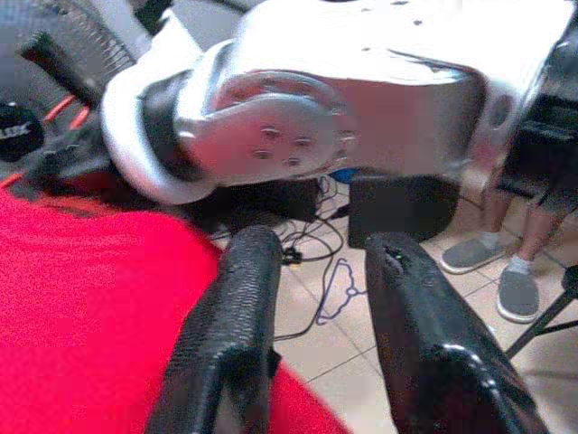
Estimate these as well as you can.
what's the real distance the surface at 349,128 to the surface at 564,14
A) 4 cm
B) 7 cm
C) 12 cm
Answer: B
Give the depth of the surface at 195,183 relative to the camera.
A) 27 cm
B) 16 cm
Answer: B
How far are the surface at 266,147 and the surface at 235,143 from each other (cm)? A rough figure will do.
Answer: 1 cm
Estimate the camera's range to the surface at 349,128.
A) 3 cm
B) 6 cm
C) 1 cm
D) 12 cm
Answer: D
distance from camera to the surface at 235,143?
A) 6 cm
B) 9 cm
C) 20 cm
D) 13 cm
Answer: D
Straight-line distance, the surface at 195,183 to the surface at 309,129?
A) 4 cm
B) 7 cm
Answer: B
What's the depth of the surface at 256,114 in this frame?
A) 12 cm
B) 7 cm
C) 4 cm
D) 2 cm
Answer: A
